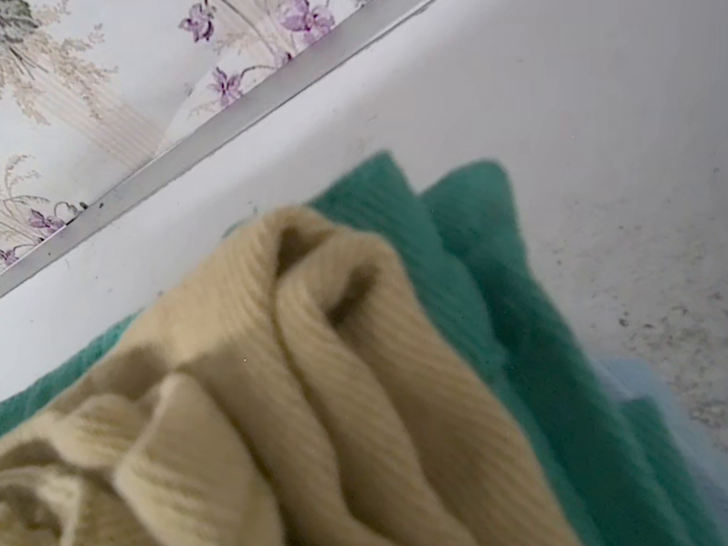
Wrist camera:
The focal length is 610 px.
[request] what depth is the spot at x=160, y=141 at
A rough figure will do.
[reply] 35cm
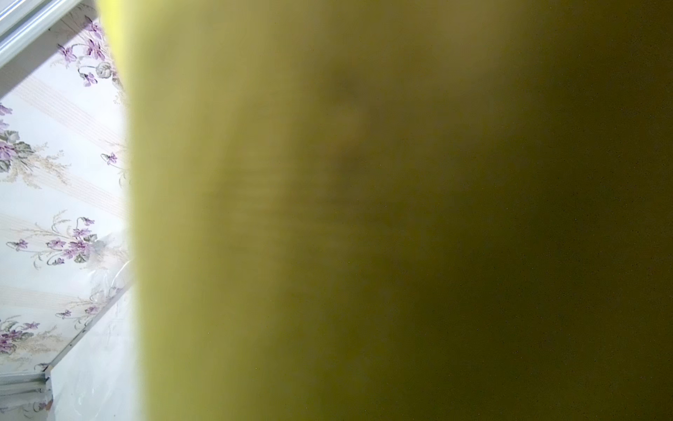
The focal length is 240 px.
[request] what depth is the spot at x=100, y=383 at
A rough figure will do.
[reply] 48cm
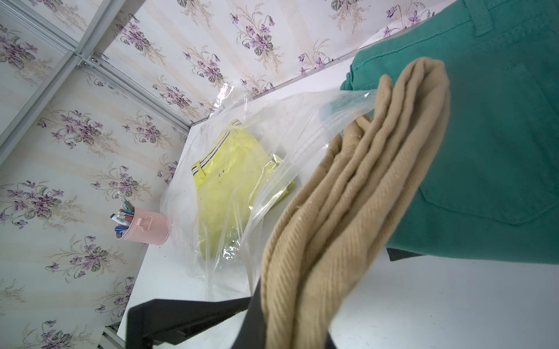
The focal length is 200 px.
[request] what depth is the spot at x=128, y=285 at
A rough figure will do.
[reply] 68cm
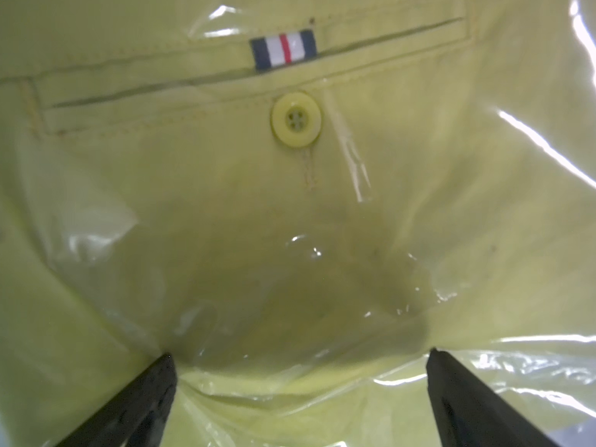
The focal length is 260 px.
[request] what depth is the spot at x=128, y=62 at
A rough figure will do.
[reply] 7cm
